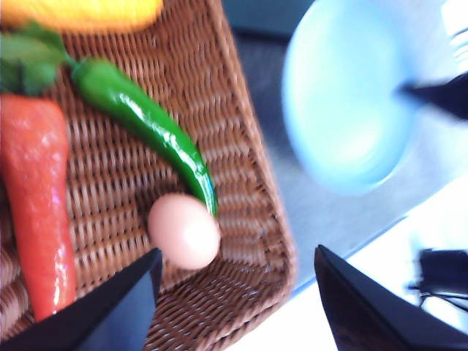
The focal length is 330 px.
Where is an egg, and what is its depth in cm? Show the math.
Pixel: (183, 228)
Endpoints: (155, 202), (212, 259)
Size in the image = sqrt((212 - 155)**2 + (259 - 202)**2) = 81 px
Actual size ~ 5.6 cm
Depth = focal length * actual size / size in the image = 330 * 5.6 / 81 = 22.8 cm
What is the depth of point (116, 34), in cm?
25.6
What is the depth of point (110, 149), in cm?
23.6
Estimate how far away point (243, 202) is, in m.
0.265
